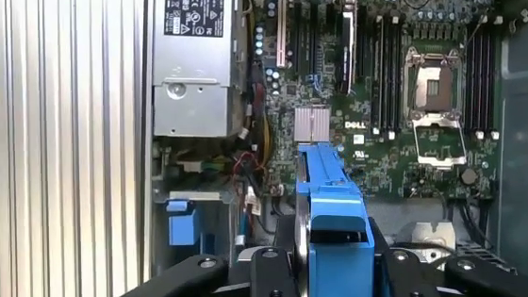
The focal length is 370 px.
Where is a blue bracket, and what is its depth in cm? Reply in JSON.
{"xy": [341, 267], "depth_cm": 11.3}
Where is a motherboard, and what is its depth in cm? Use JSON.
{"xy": [421, 59], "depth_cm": 47.8}
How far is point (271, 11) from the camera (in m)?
0.462
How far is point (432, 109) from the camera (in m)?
0.481
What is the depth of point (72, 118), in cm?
48.1
